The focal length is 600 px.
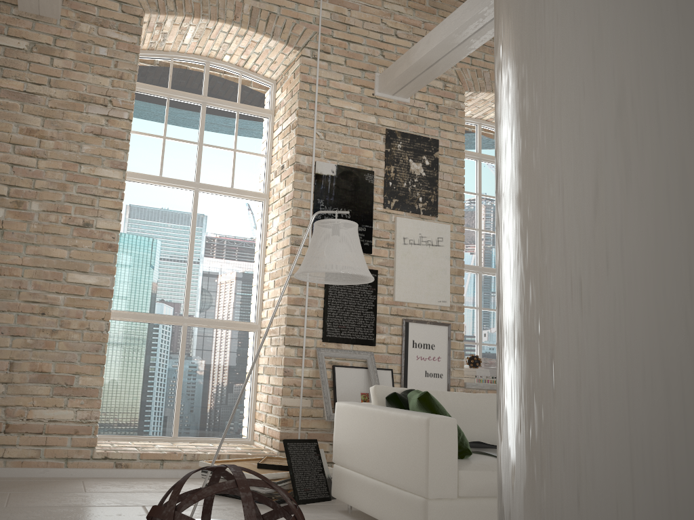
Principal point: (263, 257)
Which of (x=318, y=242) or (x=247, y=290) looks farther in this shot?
(x=247, y=290)

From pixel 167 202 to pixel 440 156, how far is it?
267 cm

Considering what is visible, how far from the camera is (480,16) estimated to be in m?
4.44

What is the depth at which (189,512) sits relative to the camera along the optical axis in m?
3.54

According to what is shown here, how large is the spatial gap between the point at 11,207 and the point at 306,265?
2.47 meters

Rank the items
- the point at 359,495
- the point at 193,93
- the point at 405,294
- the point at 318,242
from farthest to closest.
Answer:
the point at 193,93, the point at 405,294, the point at 359,495, the point at 318,242

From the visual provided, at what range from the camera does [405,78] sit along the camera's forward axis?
5.42 metres

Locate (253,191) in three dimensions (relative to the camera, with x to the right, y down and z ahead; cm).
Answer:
(-10, -64, 589)

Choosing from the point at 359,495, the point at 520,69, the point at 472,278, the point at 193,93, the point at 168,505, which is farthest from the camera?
the point at 472,278

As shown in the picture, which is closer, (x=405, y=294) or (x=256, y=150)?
(x=405, y=294)

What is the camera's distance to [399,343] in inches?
213

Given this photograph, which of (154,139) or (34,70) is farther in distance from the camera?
(154,139)

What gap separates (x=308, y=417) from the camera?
198 inches

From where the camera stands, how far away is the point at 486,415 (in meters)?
4.02

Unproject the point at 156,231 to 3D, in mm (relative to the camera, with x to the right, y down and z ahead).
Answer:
(-979, -229, 5538)

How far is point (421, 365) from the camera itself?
5435mm

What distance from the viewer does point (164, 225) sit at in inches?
219

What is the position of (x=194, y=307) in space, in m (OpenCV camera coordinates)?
(-0.64, 0.46, 5.55)

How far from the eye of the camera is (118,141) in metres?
4.85

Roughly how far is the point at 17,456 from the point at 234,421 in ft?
6.33

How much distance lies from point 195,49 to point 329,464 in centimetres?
398

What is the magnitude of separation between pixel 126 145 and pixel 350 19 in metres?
2.54

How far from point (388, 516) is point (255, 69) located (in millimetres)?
4340
